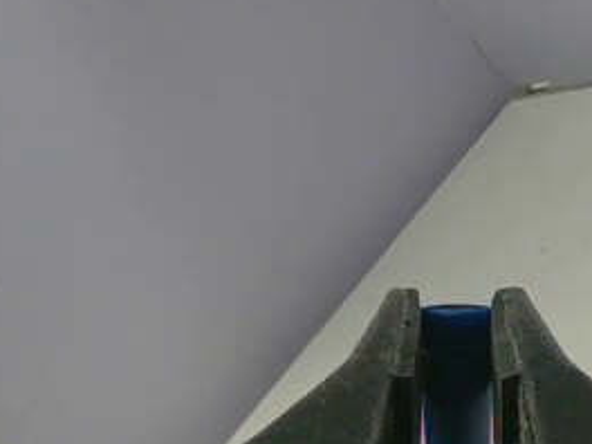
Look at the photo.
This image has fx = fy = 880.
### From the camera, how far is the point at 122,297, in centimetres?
80 cm

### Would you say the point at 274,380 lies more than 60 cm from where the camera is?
Yep

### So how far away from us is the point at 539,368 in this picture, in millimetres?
101 mm

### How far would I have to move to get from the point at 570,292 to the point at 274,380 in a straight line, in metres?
0.35 m

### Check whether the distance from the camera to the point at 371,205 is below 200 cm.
Yep

